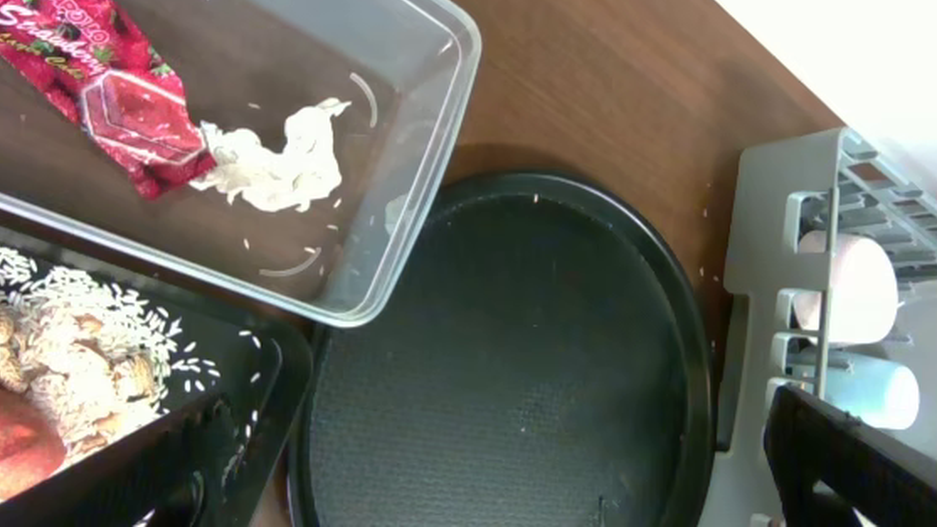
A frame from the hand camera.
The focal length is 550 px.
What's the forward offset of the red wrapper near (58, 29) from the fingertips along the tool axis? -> 22.3 cm
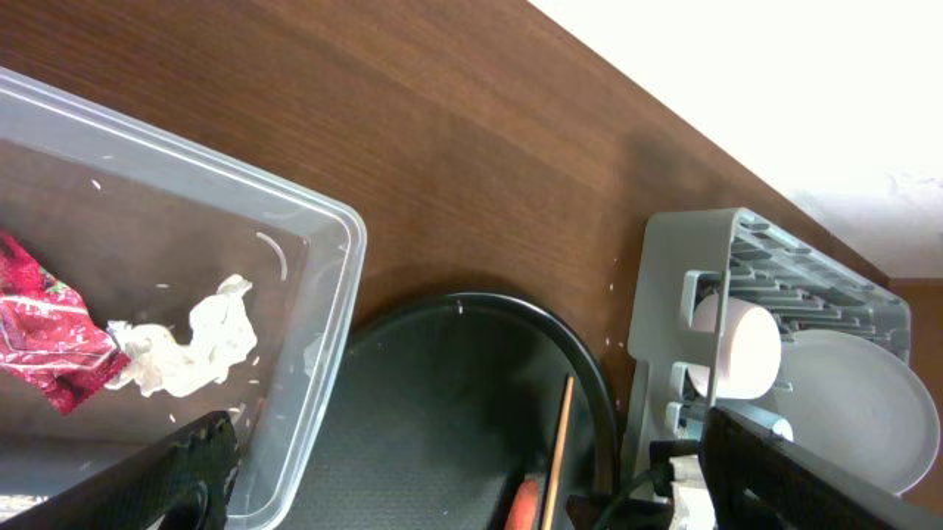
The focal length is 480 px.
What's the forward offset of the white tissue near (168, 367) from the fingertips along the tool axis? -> 16.3 cm
